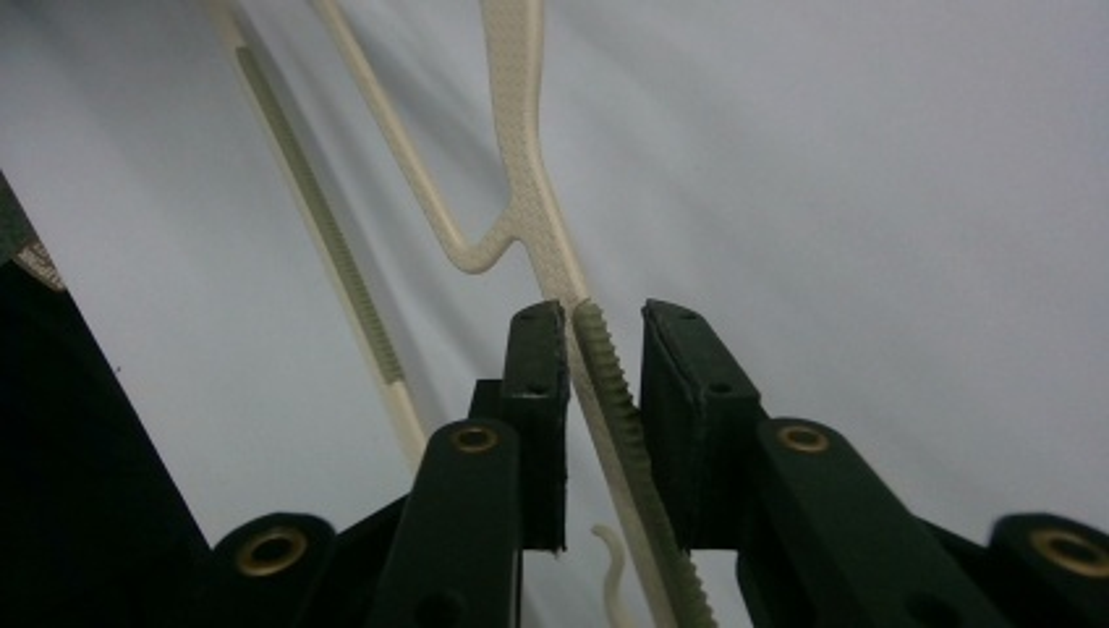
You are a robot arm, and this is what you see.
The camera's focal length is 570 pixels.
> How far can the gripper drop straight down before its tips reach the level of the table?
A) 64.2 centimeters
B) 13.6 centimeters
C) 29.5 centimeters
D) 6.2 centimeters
D
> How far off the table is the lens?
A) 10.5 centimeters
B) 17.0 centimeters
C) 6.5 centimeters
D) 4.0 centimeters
B
